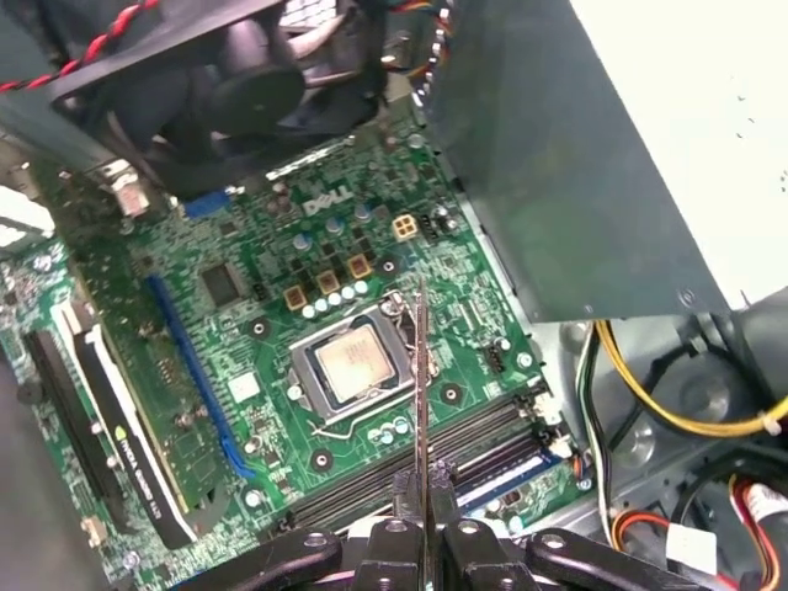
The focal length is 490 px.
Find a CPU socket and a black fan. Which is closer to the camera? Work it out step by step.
CPU socket: pixel (351, 366), depth ≈ 25.0 cm
Black fan: pixel (212, 92), depth ≈ 15.0 cm
Compare the depths: 15.0 < 25.0
Answer: black fan
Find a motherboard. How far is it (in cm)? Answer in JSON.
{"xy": [209, 350], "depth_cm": 25.2}
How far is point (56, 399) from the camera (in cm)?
23.7
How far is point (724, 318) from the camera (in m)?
0.28
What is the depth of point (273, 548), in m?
0.10
